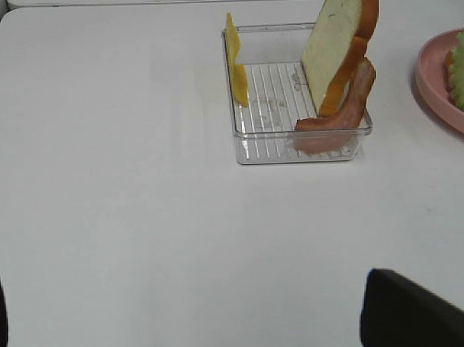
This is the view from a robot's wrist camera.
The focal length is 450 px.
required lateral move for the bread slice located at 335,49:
Right.
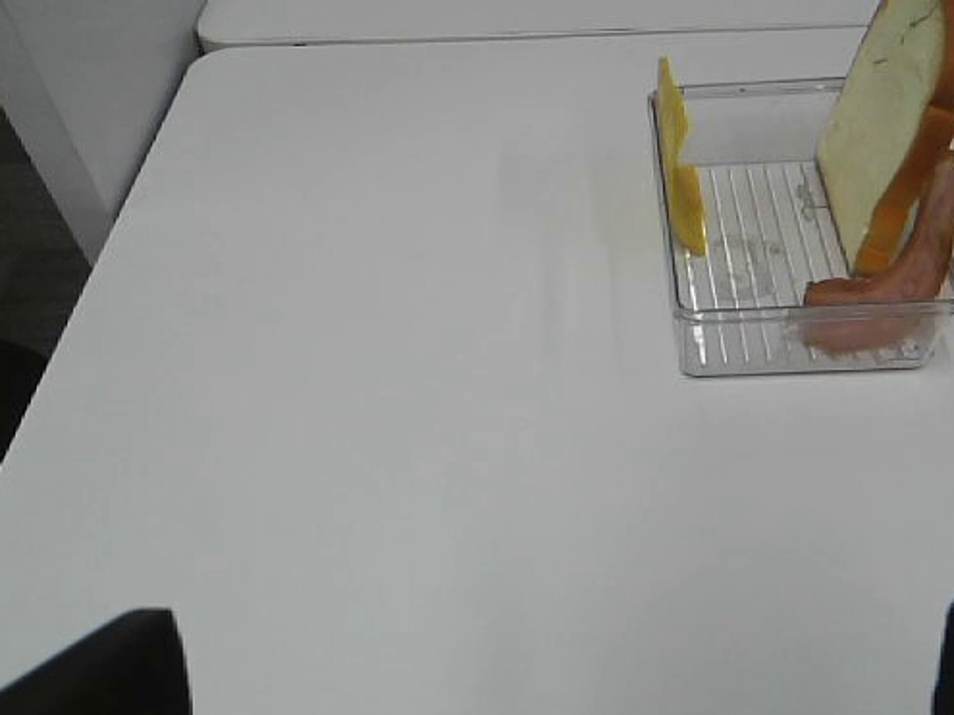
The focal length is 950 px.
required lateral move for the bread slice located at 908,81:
Right.
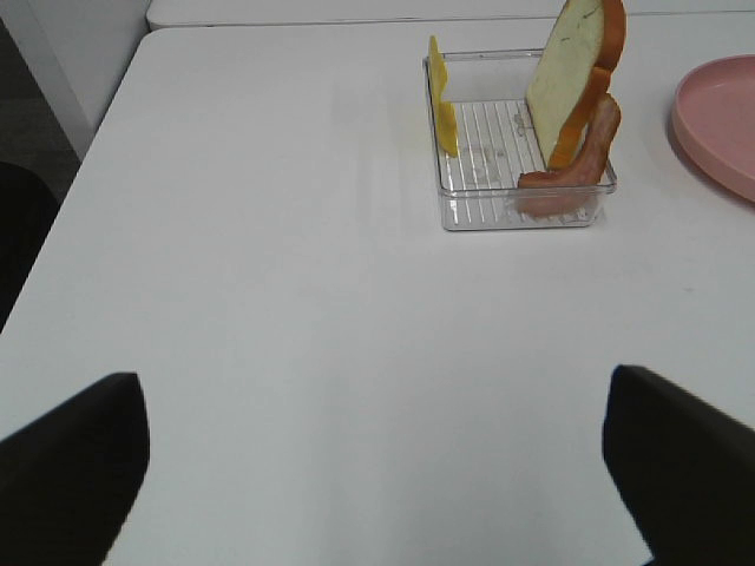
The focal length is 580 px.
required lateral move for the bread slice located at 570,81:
Right.
